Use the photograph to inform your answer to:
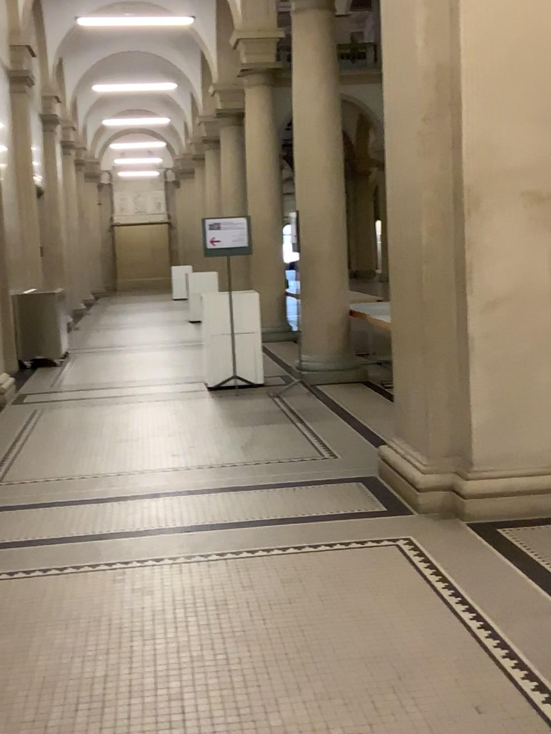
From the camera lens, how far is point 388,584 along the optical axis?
3969 mm

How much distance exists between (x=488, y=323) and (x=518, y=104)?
115cm

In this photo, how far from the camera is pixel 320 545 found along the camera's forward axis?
4.48 m

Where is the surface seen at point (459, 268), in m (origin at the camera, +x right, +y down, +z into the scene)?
(0.99, -0.53, 4.83)

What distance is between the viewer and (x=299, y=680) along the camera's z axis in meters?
3.15

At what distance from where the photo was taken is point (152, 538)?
4642 mm

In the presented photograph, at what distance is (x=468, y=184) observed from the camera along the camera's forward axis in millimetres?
4718

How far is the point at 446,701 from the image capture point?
2990 millimetres

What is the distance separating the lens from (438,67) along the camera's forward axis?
4.78 metres

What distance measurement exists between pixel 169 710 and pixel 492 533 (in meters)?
2.13

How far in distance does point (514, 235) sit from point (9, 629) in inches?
123

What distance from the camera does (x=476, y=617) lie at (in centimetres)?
359

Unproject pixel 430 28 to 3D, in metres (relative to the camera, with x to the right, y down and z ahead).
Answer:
(0.84, -1.83, 4.77)

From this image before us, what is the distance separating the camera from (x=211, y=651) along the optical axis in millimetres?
3380

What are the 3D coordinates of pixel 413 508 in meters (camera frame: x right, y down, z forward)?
(0.74, 0.76, 4.92)
